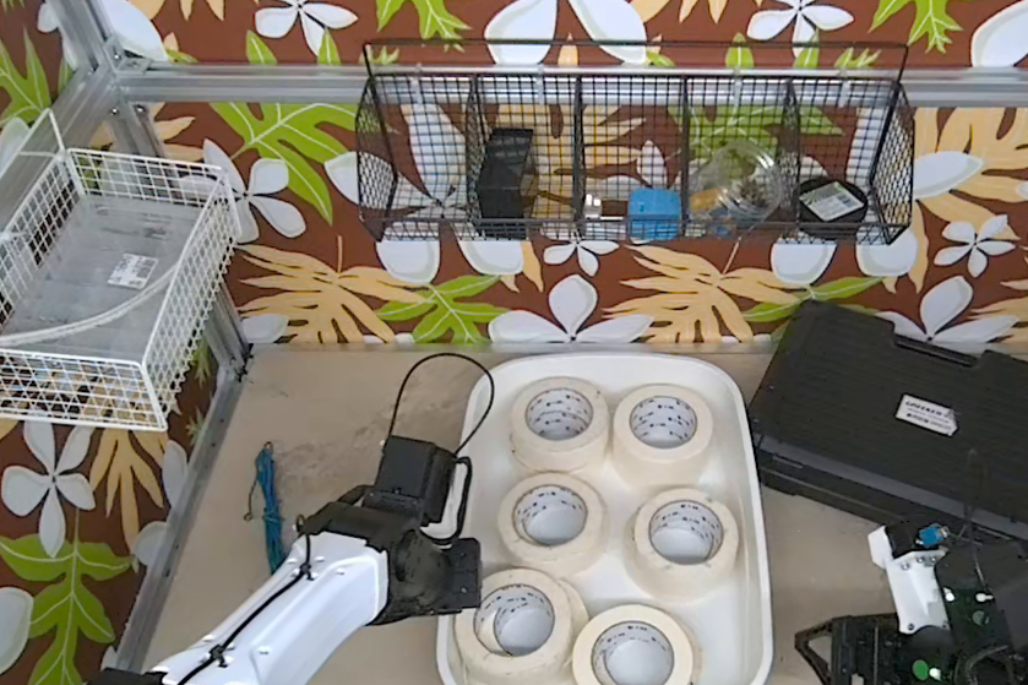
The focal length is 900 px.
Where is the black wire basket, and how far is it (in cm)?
(490, 158), 101.5 cm
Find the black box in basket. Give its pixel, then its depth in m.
(505, 159), 1.018 m
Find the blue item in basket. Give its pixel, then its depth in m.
(656, 213), 0.969 m
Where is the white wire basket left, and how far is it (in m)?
(109, 280), 0.796 m
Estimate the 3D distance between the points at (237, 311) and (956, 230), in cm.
96.2
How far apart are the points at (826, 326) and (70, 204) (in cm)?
86.3
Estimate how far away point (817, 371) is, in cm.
113.1
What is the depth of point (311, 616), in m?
0.550
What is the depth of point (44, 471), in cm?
86.6
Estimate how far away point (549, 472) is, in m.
1.040
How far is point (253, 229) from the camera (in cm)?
112.9
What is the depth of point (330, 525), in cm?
64.6
